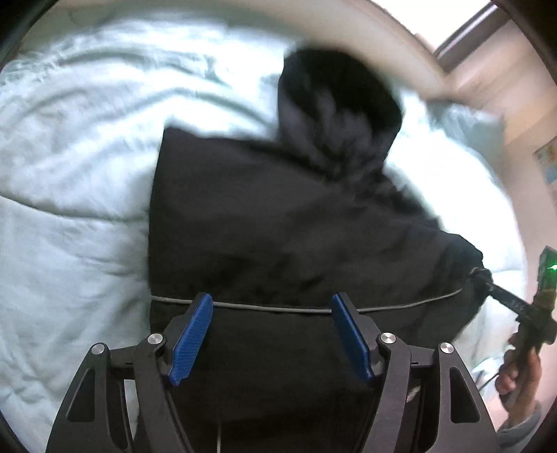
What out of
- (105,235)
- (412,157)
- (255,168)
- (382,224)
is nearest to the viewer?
(105,235)

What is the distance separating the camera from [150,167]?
0.592ft

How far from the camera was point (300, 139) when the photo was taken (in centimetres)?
23.9

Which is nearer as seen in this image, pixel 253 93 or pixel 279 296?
pixel 279 296

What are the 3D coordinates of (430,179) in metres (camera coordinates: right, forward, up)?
(0.401, 0.435, 0.151)

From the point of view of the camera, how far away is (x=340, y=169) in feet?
0.84

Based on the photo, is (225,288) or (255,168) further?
(255,168)

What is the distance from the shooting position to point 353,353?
8.1 cm

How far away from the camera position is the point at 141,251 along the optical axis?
15.8cm

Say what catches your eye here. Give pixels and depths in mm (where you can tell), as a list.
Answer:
- wall map (548, 164)
- black hooded jacket (272, 223): 200 mm
- pale blue duvet (70, 195)
- pillow (467, 129)

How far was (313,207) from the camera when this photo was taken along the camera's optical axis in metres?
0.23

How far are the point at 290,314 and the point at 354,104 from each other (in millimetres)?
352

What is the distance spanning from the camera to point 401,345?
0.07 meters

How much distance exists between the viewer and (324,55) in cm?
25.0

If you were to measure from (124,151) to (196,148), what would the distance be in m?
0.08

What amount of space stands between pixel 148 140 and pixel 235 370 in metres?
0.24

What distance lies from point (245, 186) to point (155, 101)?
169 millimetres

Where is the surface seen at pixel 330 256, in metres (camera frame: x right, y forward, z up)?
(0.058, 0.222, -0.020)
